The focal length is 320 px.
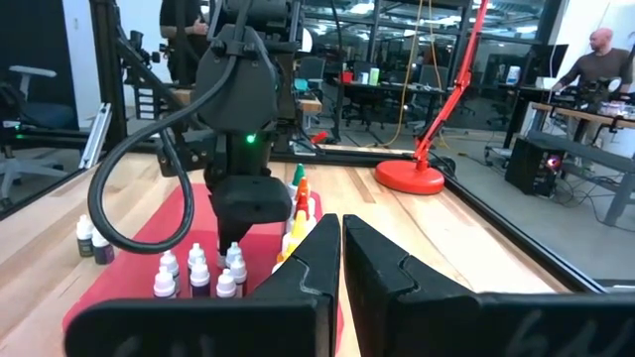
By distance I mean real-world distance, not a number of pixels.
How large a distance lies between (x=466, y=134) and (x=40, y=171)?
15.396ft

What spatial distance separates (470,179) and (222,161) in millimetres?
3402

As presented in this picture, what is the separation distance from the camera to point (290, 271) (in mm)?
68

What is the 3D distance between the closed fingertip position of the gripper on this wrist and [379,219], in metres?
0.442

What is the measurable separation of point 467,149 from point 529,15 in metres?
1.716

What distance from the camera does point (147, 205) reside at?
0.508 metres

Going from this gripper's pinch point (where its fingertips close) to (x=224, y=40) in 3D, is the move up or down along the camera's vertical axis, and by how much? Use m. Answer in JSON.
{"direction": "up", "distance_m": 0.116}

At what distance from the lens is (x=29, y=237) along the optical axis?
394mm

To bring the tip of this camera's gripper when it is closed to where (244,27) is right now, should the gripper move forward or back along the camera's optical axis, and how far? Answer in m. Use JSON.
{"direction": "forward", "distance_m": 0.116}

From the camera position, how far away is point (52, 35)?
289.0cm

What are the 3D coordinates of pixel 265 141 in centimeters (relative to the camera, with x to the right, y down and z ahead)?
(-4.2, -3.1, 26.4)

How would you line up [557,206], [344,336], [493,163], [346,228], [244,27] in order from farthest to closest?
[493,163] → [557,206] → [344,336] → [244,27] → [346,228]

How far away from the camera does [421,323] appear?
49mm

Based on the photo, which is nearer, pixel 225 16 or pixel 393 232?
pixel 225 16

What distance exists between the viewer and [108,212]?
0.478 metres

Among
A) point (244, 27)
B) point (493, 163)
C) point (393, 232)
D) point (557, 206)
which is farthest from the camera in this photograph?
point (493, 163)

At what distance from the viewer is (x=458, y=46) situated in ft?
11.893

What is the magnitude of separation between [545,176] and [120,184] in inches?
137.51

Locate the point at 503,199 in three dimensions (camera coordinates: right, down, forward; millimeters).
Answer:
(1648, 180, 2830)

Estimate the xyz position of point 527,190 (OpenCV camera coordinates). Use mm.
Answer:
(2025, 110, 3080)

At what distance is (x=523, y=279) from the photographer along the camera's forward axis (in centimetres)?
41.2

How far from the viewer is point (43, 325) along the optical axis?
0.909ft

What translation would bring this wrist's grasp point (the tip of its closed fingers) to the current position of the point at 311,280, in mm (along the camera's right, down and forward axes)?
(-12, 1, -45)

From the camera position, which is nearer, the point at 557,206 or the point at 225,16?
the point at 225,16

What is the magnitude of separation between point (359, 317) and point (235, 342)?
0.055m

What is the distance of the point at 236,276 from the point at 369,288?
24.5cm

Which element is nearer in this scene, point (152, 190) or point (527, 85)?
point (152, 190)
